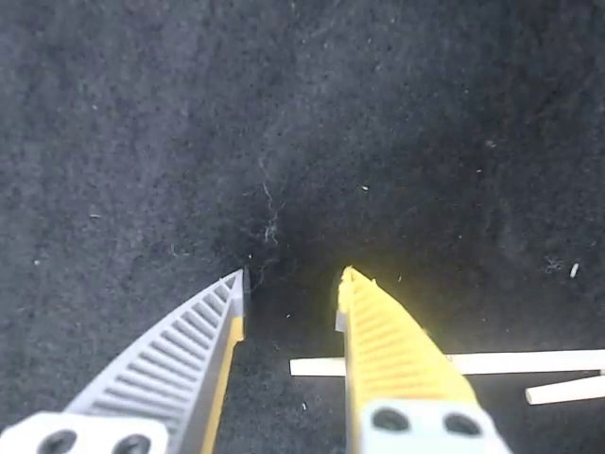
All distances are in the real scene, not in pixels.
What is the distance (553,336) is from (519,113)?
5.9cm

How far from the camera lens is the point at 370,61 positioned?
86mm

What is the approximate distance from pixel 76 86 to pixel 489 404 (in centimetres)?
12.8

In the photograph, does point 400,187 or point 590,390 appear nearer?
point 400,187

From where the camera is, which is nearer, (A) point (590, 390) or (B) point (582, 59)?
(B) point (582, 59)

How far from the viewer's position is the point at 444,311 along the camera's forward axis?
108 mm

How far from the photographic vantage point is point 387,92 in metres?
0.089

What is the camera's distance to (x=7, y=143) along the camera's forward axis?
0.292 feet

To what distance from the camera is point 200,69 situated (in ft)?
0.281

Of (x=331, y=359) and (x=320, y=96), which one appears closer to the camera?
(x=320, y=96)

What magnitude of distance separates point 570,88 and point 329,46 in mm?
52

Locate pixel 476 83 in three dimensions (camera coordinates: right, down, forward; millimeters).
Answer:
(36, -29, 89)

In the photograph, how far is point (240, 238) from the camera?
99mm

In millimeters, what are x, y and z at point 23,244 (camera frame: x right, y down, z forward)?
(-63, 4, 97)

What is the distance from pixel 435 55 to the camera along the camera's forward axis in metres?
0.087

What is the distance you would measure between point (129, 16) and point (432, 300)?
91 mm

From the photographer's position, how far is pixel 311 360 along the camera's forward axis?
0.111 m

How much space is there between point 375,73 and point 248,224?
1.67 inches

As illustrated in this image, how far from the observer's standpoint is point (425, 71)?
0.088 m

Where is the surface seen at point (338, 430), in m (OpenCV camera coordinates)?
(0.010, 0.057, 0.119)

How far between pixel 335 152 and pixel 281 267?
0.030 m
